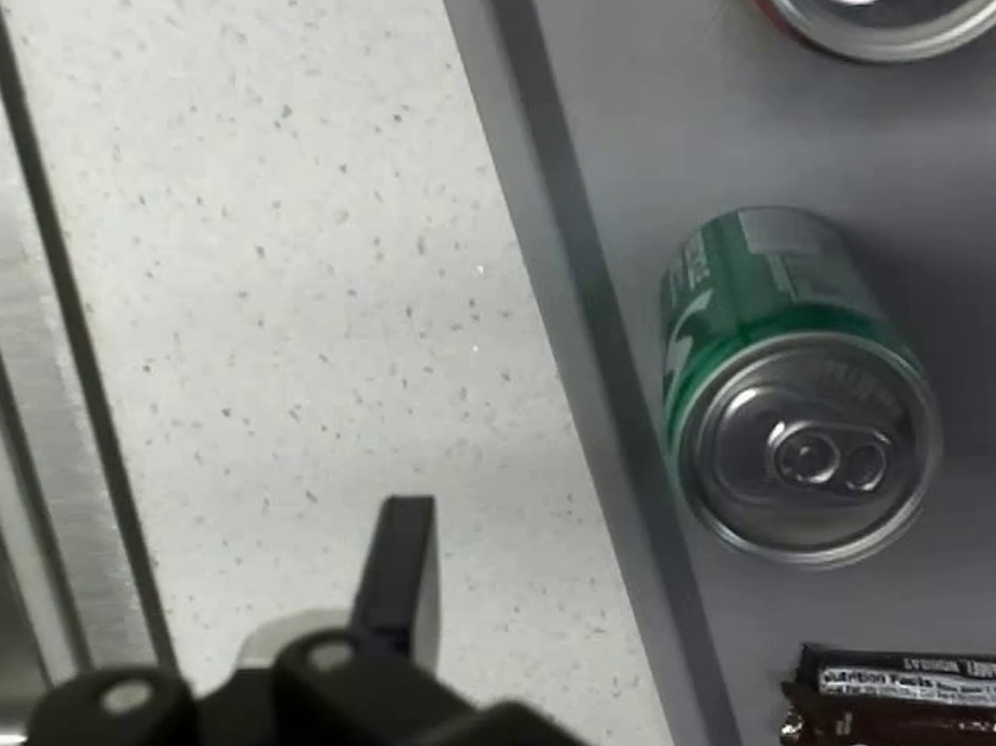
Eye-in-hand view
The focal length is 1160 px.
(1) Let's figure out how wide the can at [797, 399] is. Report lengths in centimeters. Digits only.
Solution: 5.0
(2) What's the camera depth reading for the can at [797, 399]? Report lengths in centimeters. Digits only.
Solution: 23.0
